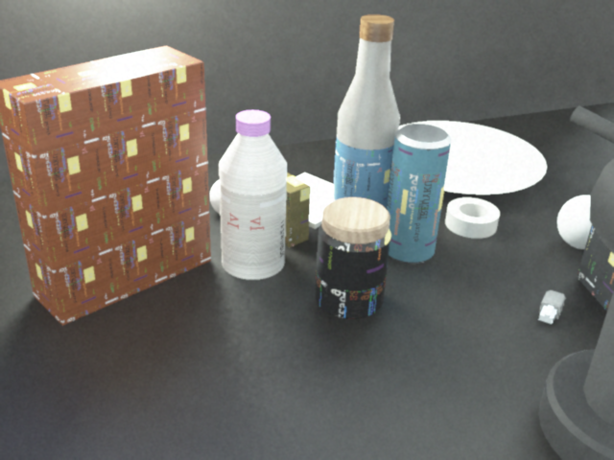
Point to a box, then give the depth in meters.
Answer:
(108, 175), 0.597 meters

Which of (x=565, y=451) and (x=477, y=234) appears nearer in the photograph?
(x=565, y=451)

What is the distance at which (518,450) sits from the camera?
1.725 feet

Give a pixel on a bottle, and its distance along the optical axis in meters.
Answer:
(252, 200), 0.652 meters

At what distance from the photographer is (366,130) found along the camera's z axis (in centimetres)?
67.9

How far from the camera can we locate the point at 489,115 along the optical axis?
43.56 inches

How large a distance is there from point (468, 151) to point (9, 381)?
638 millimetres

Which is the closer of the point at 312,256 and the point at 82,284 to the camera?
the point at 82,284

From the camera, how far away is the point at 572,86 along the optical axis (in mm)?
1140

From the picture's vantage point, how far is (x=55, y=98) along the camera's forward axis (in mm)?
536

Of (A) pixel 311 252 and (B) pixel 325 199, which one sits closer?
(A) pixel 311 252

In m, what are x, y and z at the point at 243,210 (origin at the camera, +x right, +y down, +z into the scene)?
(-0.058, -0.018, 0.659)

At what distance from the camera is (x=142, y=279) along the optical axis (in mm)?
669

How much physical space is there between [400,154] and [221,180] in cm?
16.9

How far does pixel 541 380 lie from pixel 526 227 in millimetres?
253

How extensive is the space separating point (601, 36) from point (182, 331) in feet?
2.74

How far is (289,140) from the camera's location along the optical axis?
99.6cm

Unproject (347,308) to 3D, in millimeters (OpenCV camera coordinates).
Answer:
(36, 69, 637)

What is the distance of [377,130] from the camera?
2.231 feet
